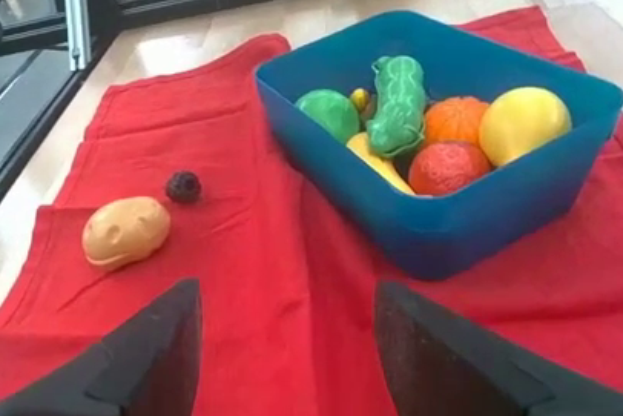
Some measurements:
Vertically, in the tool's frame, how far is it from the tool tip's line to the yellow lemon located at <527, 118>?
Up: 19mm.
Is the blue tupperware located at <435, 234> further left than the gripper is?
A: Yes B: No
B: No
What forward advance puts the fingertips level with the yellow lemon located at <527, 118>?
A: 737mm B: 159mm C: 342mm D: 1589mm
B: 159mm
gripper pushed 440mm where it points... still short of the small dark bumpy berry?
A: Yes B: No
B: No
The tan potato sideways from the fingers: how far?
A: right: 85mm B: left: 85mm
B: left: 85mm
Which direction and how far sideways to align the fingertips with the yellow lemon located at <527, 118>?
A: right: 132mm B: left: 132mm
A: right: 132mm
